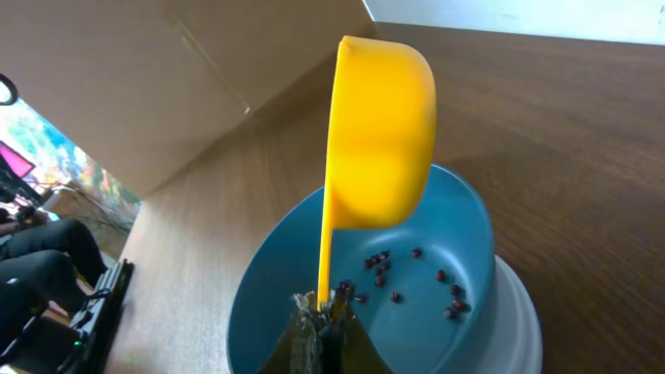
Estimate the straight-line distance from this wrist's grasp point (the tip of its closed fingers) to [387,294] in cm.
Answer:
15.8

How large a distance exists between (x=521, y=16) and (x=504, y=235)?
0.340 m

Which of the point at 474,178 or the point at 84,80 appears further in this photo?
the point at 84,80

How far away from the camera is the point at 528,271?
23.8 cm

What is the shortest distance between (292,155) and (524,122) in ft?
1.195

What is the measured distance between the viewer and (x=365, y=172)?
10.2 centimetres

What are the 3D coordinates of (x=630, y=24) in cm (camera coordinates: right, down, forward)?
(29.7, -16.0, 33.1)

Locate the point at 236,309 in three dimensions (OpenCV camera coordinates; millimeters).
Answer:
(-62, 81, 223)

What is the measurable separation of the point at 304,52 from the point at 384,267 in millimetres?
769

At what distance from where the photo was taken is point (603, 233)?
0.229 m

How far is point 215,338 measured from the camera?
0.369 m

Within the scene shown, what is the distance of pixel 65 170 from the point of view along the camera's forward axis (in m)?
2.388

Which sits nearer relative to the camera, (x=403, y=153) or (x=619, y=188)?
(x=403, y=153)

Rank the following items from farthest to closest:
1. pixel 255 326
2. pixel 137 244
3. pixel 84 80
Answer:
pixel 84 80, pixel 137 244, pixel 255 326

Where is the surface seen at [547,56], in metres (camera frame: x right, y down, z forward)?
(0.259, -0.155, 0.398)

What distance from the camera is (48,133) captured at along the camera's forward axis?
2253 mm

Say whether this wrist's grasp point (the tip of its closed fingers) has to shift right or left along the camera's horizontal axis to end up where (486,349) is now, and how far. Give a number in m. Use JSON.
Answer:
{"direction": "right", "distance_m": 0.083}

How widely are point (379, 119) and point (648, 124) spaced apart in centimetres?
29.5

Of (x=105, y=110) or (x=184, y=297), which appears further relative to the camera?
(x=105, y=110)

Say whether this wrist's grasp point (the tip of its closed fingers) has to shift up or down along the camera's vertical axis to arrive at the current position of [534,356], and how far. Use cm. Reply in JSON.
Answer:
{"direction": "down", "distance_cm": 5.9}

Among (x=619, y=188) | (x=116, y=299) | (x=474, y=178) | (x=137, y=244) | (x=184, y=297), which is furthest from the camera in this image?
(x=137, y=244)

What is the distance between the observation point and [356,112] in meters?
0.100

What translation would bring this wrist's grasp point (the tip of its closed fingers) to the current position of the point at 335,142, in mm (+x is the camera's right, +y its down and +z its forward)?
(2, -48, 5)

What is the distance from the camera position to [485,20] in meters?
0.514

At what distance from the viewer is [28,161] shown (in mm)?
2270

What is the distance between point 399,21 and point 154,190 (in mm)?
775

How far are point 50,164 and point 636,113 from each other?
3023 mm
